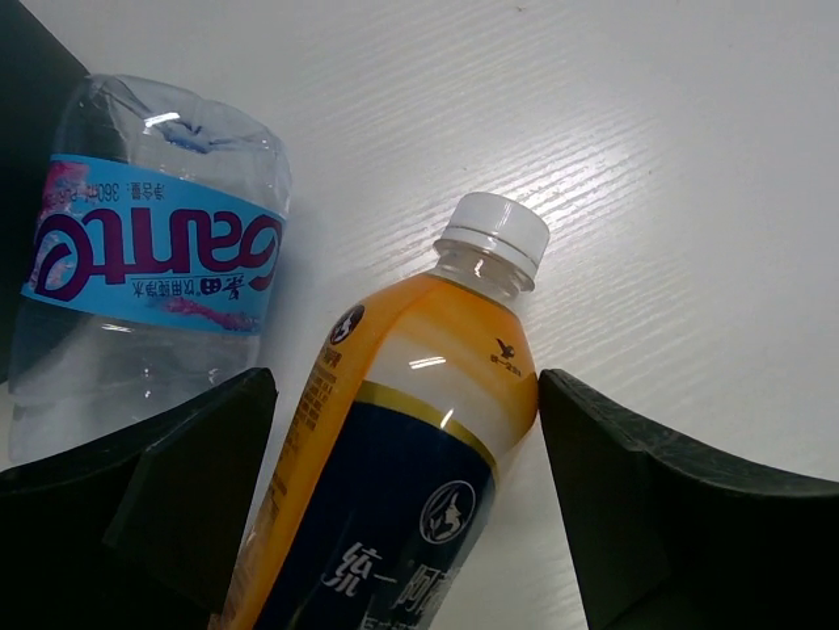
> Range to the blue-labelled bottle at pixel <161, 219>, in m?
Approx. 0.13 metres.
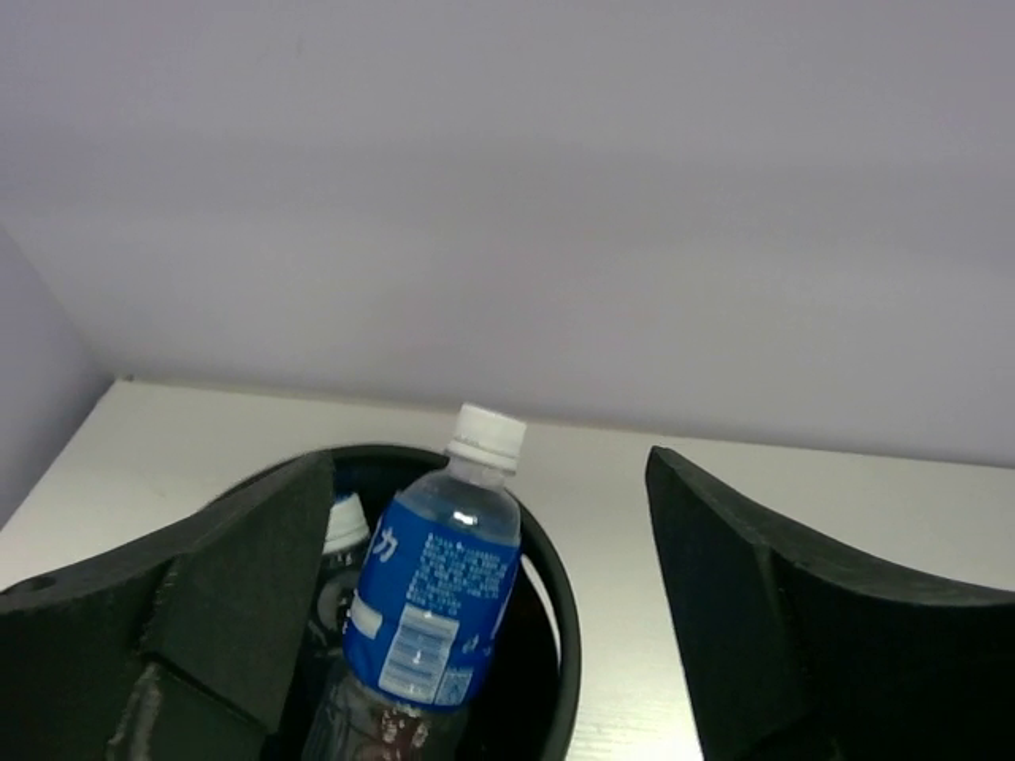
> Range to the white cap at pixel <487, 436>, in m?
Approx. 0.26 metres.
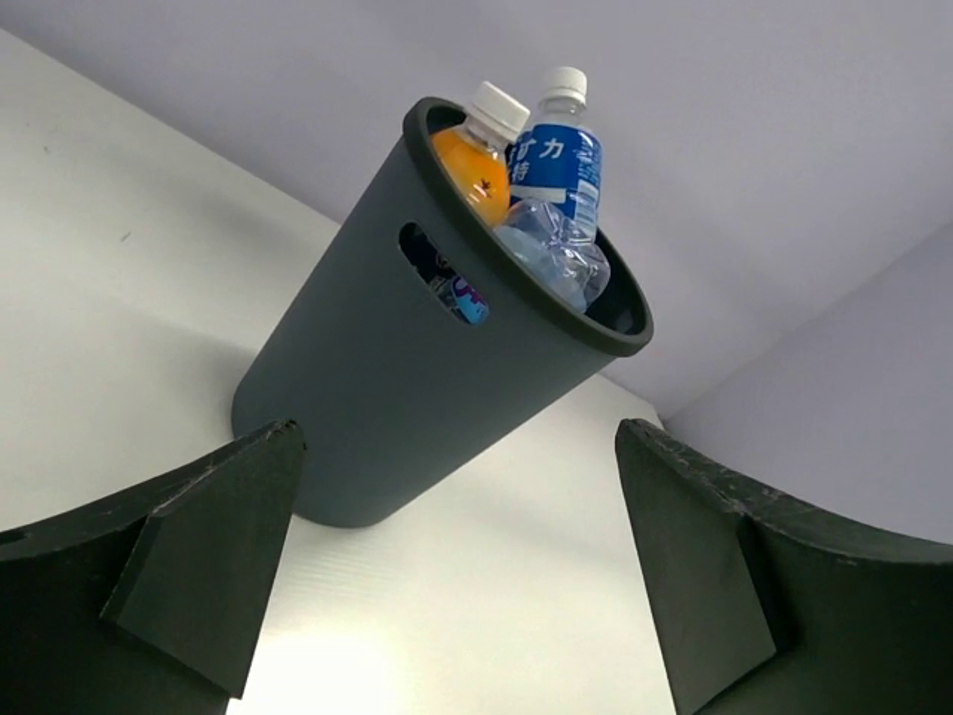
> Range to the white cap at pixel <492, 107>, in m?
Approx. 0.30 metres.
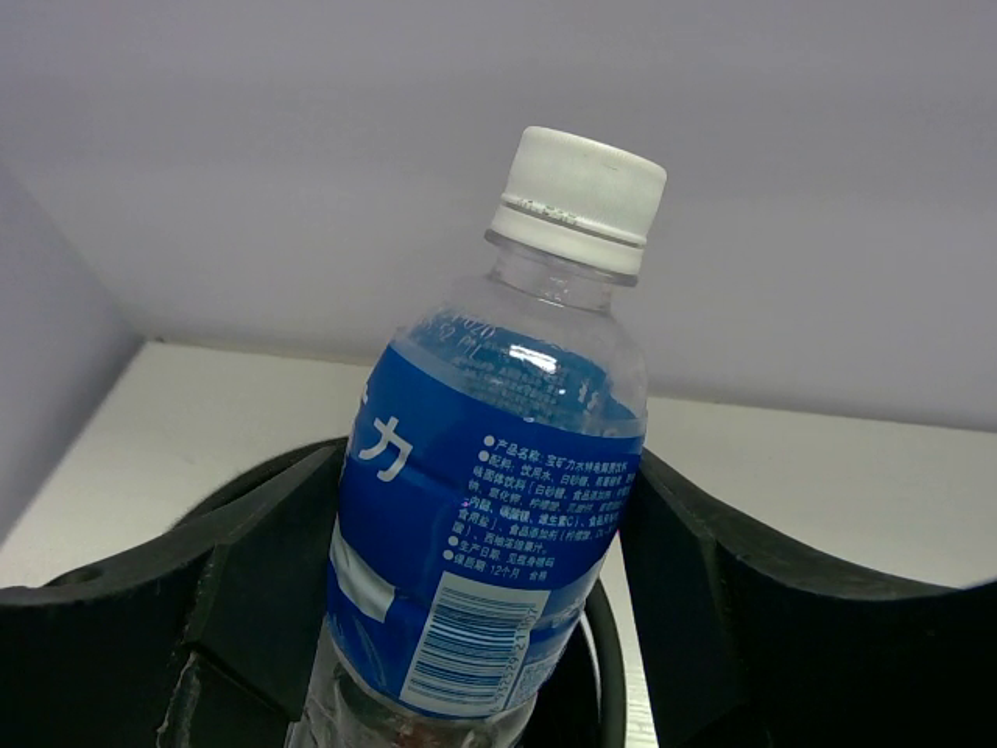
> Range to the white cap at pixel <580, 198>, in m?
Approx. 0.11 metres.
